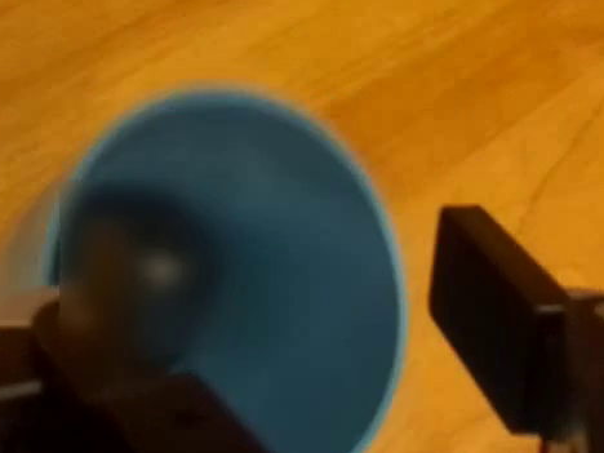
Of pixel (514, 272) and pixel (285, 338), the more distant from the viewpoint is pixel (285, 338).
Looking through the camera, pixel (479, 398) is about thirty centimetres away.
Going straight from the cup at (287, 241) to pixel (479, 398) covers thirteen centimetres.
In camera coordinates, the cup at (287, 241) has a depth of twenty centimetres.
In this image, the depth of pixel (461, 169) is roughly thirty-one centimetres.
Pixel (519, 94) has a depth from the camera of thirty-two centimetres.
